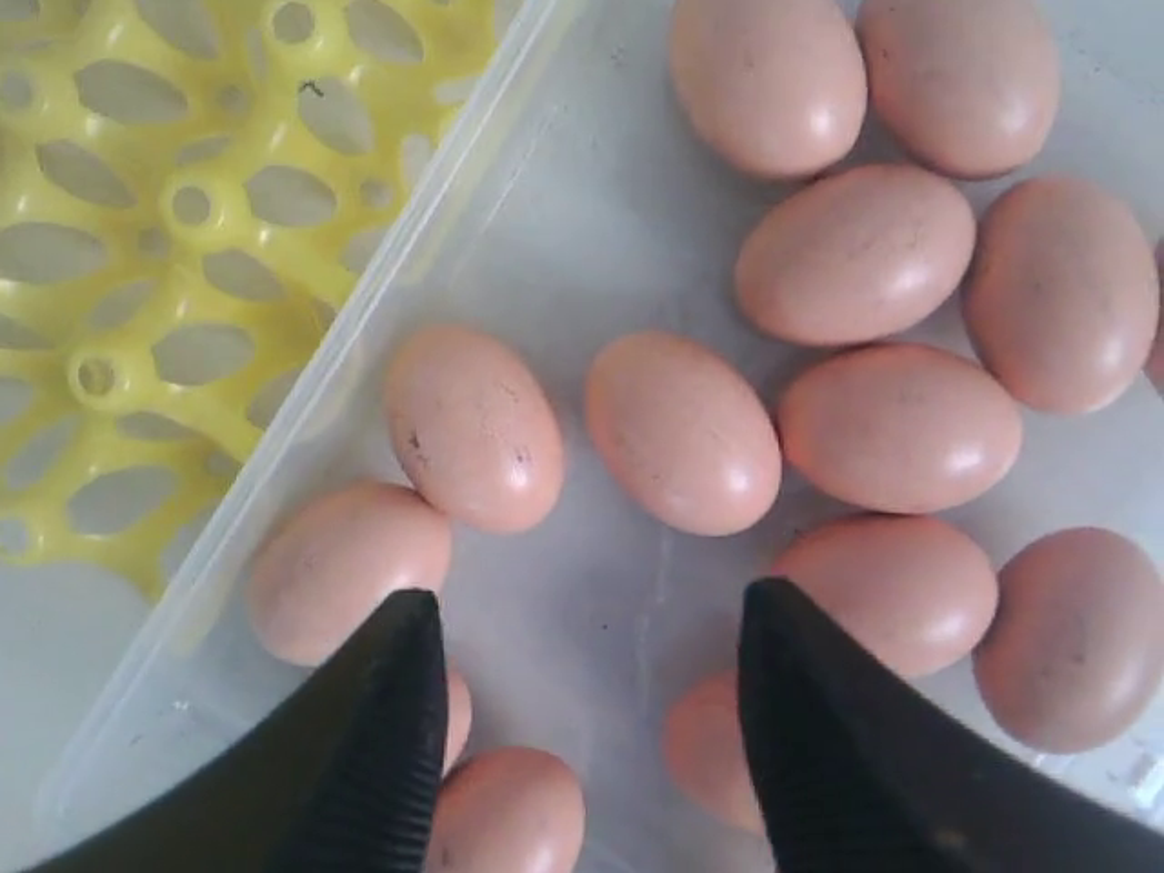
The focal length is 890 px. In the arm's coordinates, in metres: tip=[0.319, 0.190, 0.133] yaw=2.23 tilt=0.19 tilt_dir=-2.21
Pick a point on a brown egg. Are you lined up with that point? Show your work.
Brown egg: at (862, 253)
Going straight down, the gripper lands at: (601, 457)
Offset right in the picture ≈ 0.061 m
Offset up in the picture ≈ 0.053 m
Picture right, in the arm's axes = (cos(yaw), sin(yaw)) = (cos(2.23), sin(2.23)) = (-0.612, 0.790)
Picture up, in the arm's axes = (-sin(yaw), cos(yaw)) = (-0.790, -0.612)
Move = offset right × picture right + offset up × picture up = 0.061 × (-0.612, 0.790) + 0.053 × (-0.790, -0.612) = (-0.079, 0.016) m
Target = tip + move = (0.319, 0.190) + (-0.079, 0.016) = (0.240, 0.206) m
Distance to move = √((-0.079)² + 0.016²) = 0.081 m
Lined up (within 0.02 m)? 0.081 ≥ 0.02, so no
